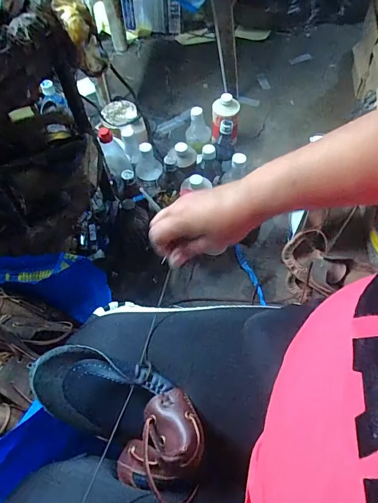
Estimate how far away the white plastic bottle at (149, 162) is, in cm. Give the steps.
Opposite edges: (148, 143), (148, 181)
Actual size ≈ 9.3 cm
Size in the image = 181 - 143 = 38 px
Focal length ≈ 360 px
Depth = focal length · actual size / size in the image = 360 · 9.3 / 38 = 88.1 cm
